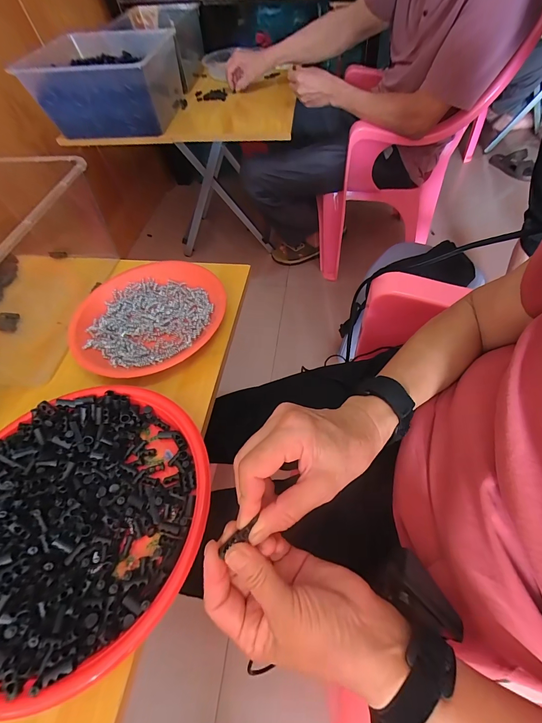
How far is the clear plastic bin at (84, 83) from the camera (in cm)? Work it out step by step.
Edges: (7, 71), (178, 63)
Real size ≈ 41.7 cm
Apparent size = √((178 - 7)² + (71 - 63)²) = 171 px
Focal length ≈ 310 px
Distance = focal length · real size / apparent size = 310 · 41.7 / 171 = 75.6 cm
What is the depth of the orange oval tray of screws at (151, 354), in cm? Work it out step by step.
Edges: (73, 357), (221, 282)
Real size ≈ 22.4 cm
Apparent size = √((221 - 73)² + (357 - 282)²) = 166 px
Distance = focal length · real size / apparent size = 310 · 22.4 / 166 = 41.8 cm
